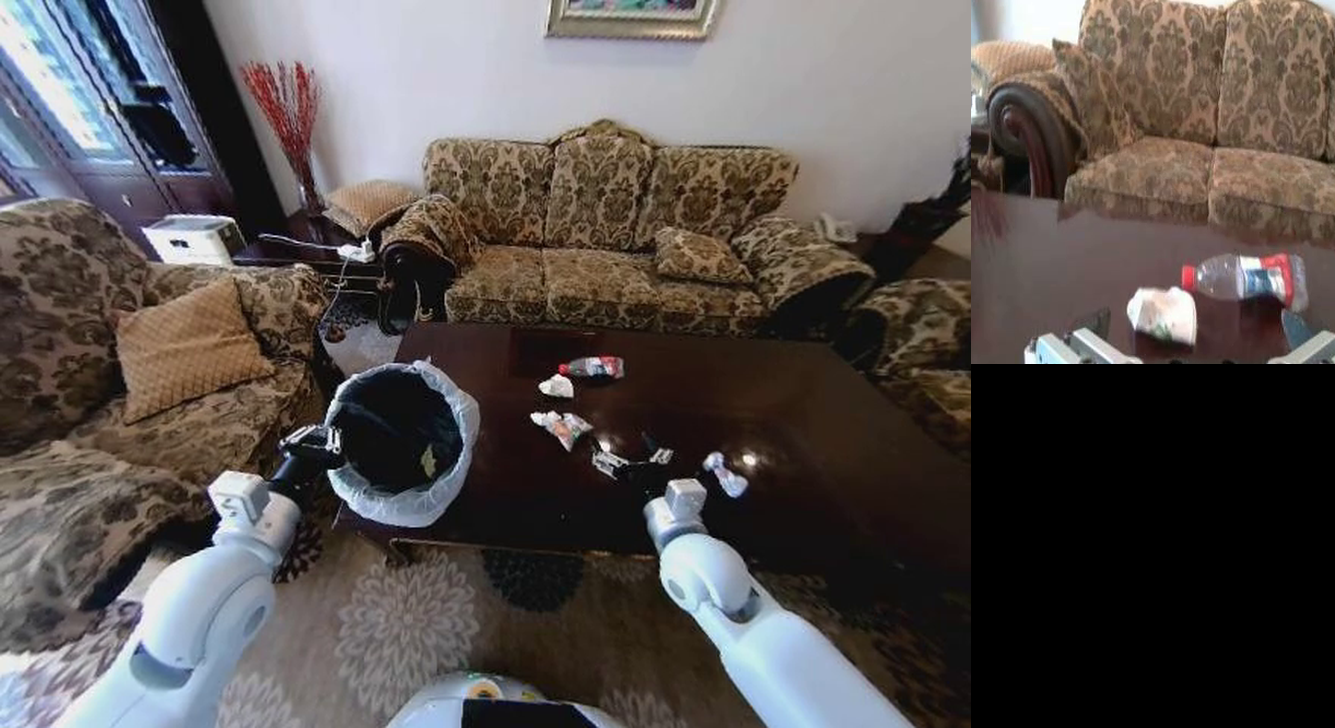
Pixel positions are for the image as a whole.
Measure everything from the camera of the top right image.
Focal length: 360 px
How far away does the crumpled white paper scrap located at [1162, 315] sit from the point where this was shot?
53.6 centimetres
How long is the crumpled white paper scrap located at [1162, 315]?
10.7 centimetres
